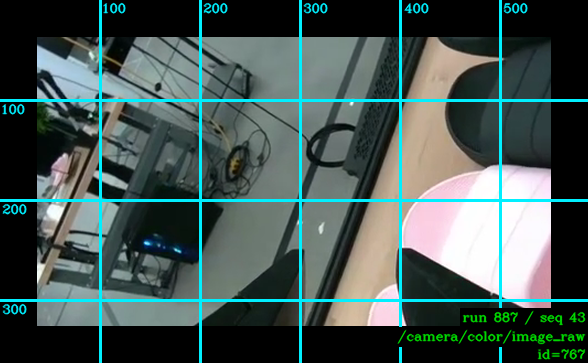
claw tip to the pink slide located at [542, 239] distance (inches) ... 5.9
